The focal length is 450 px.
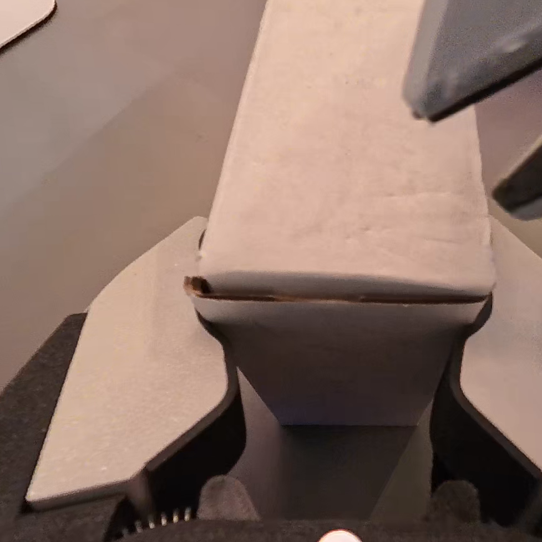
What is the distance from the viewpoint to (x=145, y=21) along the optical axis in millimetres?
318

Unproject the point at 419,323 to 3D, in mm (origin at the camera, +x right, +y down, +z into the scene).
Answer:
(28, 10, 80)

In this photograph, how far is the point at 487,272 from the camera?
2.76 inches

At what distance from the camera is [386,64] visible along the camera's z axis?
3.80 inches

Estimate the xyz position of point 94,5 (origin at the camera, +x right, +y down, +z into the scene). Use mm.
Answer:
(-121, -192, 338)

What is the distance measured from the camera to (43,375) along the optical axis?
84 mm

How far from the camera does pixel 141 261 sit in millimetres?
110

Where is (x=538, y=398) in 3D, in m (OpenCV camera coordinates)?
(0.044, 0.021, 0.067)

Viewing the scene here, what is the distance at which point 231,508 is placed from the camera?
6.1 cm

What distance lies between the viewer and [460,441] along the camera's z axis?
0.223 feet

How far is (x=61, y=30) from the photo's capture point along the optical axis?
0.325 m

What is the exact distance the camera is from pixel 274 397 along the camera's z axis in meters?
0.133
